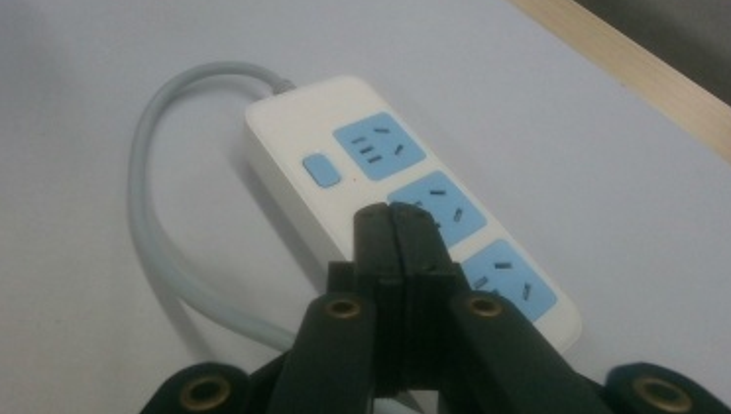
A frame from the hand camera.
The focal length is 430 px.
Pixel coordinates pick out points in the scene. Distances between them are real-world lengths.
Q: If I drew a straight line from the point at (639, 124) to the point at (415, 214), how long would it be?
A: Just about 0.242 m.
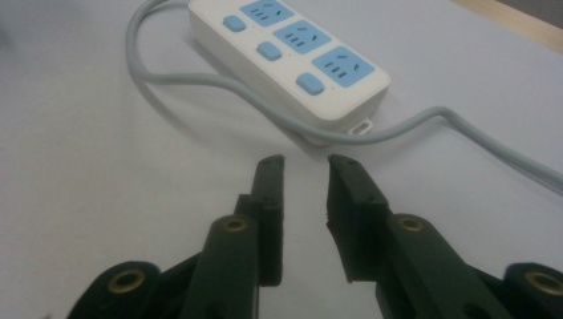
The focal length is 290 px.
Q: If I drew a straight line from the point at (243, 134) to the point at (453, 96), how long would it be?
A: Just about 0.176 m.
